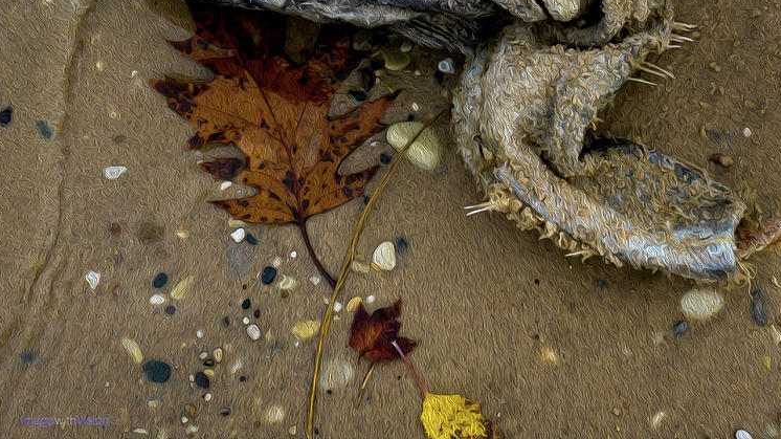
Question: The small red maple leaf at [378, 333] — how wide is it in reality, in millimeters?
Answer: 36

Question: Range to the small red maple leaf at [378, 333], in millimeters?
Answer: 398

